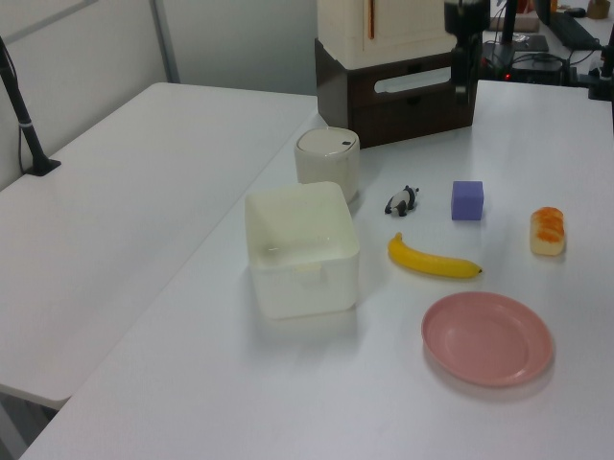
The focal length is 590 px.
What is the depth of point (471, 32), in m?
0.96
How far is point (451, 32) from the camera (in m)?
0.97
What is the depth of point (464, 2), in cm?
93.9
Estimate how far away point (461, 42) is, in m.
0.97
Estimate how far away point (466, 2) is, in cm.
93.8
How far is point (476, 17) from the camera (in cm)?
94.6
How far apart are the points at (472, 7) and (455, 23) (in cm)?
3.6
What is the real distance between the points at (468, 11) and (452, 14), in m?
0.03
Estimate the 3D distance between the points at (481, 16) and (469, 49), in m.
0.05
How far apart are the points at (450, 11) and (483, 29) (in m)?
0.06
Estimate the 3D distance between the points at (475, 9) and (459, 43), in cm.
6.0
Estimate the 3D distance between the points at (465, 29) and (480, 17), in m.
0.03
